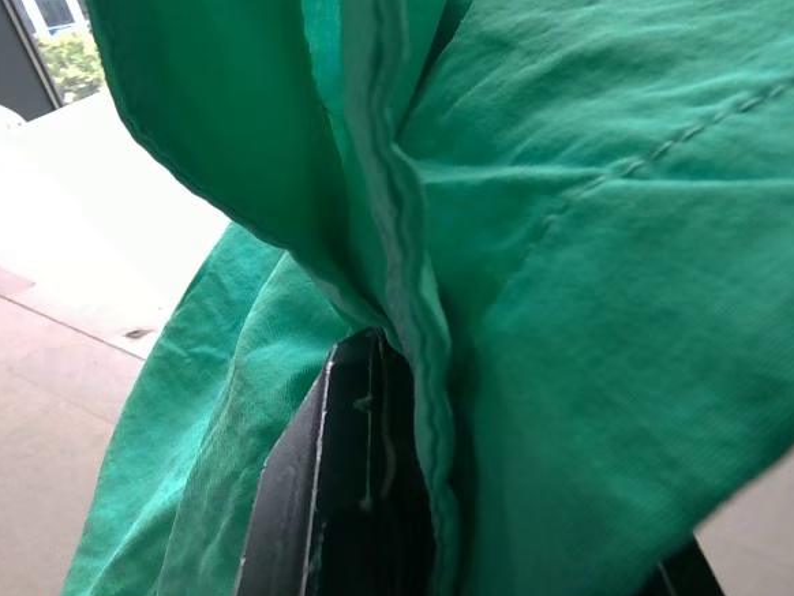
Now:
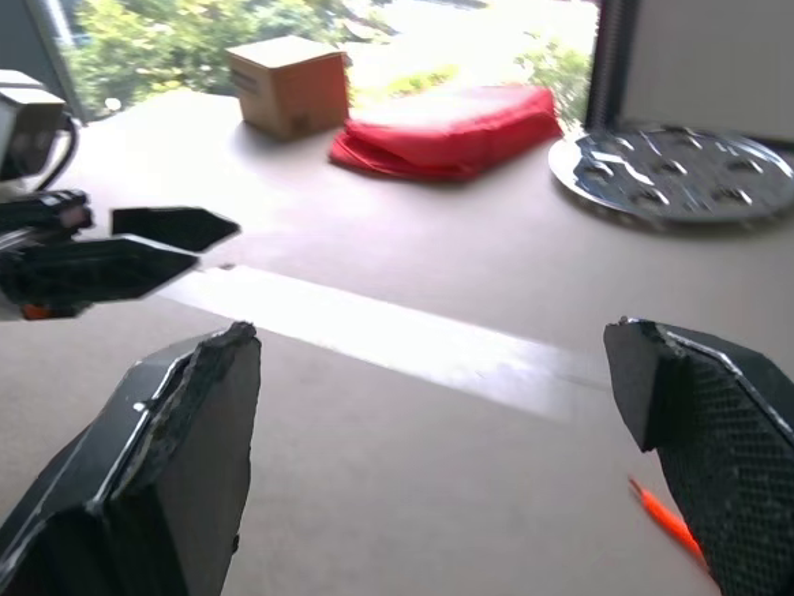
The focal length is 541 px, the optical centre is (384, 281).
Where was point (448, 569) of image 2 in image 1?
out of view
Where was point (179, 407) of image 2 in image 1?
on the gripper
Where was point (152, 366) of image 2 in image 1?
on the gripper
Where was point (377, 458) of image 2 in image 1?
out of view
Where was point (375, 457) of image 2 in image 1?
out of view
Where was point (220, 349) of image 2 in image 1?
on the gripper
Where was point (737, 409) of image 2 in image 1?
on the gripper
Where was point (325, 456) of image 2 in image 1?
out of view
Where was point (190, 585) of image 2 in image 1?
on the gripper
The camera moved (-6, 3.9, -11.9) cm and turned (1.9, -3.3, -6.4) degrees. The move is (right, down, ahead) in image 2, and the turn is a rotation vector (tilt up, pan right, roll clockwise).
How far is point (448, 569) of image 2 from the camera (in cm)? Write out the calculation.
Match in image 1: out of view, so can't triangulate
Depth ≈ 22.5 cm
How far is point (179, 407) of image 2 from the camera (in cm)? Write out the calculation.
Match in image 1: it moves with the camera, so can't triangulate
Depth ≈ 6.9 cm
